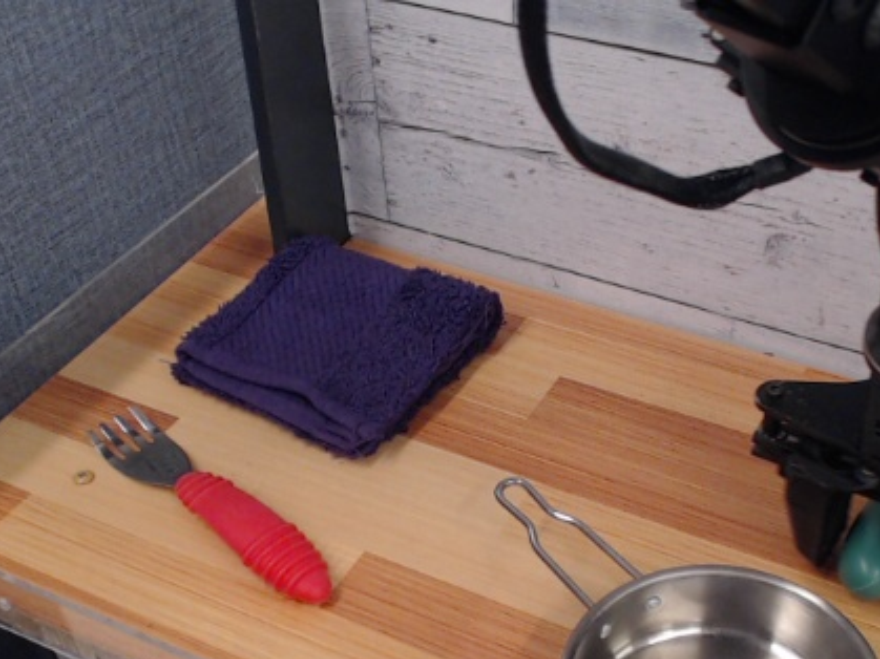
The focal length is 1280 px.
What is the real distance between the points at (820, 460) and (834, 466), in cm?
0.6
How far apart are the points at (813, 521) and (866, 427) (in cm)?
5.2
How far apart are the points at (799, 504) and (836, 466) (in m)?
0.019
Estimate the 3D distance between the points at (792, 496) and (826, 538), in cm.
3.2
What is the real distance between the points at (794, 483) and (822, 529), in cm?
2.5
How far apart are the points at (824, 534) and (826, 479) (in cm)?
3.4
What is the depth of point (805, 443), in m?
0.417
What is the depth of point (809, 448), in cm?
41.8
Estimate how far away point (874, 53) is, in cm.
23.5
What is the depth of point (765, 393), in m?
0.416
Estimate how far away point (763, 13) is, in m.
0.226
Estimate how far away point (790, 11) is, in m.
0.218
